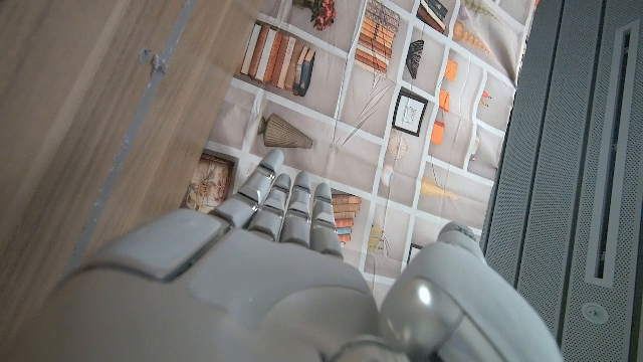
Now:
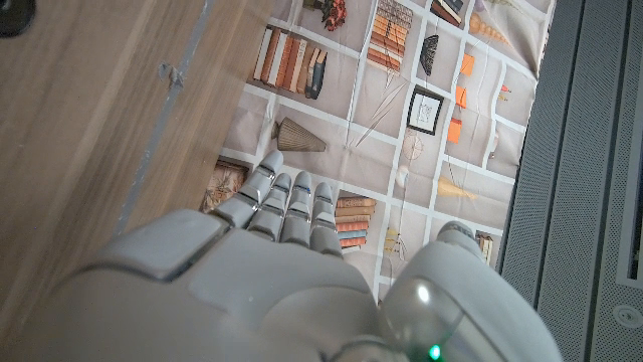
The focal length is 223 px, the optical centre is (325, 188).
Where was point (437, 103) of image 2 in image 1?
[421, 105]
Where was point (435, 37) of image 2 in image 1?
[421, 42]
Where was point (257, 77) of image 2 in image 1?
[245, 72]
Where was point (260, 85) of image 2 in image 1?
[248, 80]
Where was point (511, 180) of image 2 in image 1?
[490, 182]
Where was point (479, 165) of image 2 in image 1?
[461, 167]
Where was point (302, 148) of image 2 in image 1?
[289, 144]
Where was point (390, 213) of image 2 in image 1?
[374, 211]
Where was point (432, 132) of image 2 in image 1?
[416, 133]
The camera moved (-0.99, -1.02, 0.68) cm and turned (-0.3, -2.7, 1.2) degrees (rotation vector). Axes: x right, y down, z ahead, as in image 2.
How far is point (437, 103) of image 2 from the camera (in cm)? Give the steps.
Same point in image 1: (421, 105)
Lens distortion: small
Corrected for the turn = (421, 105) rotated by (0.3, 2.7, -1.2) degrees = (432, 100)
Parallax in x = 432 − 437 = -5 px, too small to triangulate
Depth ≈ 66.0 cm
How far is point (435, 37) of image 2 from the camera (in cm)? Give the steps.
Same point in image 1: (421, 42)
Lens distortion: small, but non-square pixels can throw off triangulation
Depth ≈ 65.9 cm
